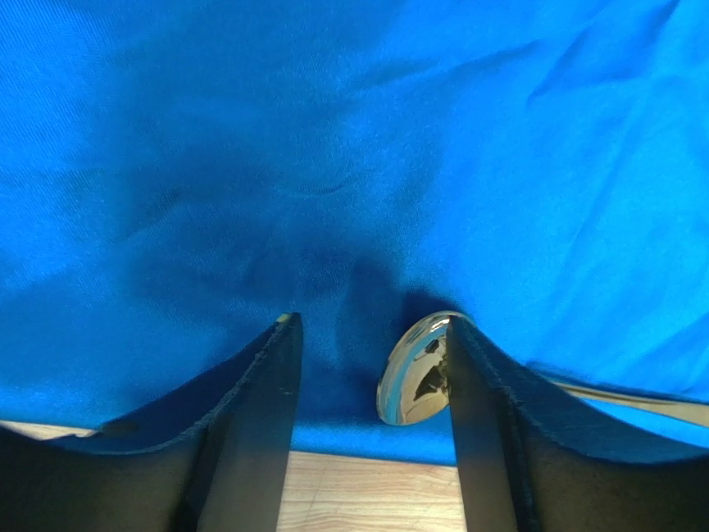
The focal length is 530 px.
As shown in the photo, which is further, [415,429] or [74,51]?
[415,429]

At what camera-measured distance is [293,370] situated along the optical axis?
0.430 feet

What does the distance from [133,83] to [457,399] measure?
0.356 feet

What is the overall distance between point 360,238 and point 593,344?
0.376ft

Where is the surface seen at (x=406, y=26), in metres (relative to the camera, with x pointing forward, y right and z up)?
(0.149, 0.015, 0.068)

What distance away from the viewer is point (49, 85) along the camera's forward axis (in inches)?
4.87

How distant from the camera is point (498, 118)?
0.167 metres

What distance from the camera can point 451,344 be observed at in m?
0.134

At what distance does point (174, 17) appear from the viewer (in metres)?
0.129

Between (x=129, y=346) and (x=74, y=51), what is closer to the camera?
(x=74, y=51)

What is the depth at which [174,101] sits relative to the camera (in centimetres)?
13.4

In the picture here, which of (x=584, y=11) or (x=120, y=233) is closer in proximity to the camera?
(x=120, y=233)

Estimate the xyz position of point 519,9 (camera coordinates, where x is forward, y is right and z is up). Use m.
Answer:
(0.159, 0.050, 0.078)

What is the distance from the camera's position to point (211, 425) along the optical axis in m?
0.076

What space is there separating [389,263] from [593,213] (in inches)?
3.27

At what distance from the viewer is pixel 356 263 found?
6.48 inches

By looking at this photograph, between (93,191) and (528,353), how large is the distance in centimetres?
15.6

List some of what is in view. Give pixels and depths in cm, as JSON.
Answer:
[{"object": "bowl", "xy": [414, 372], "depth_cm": 17.2}]
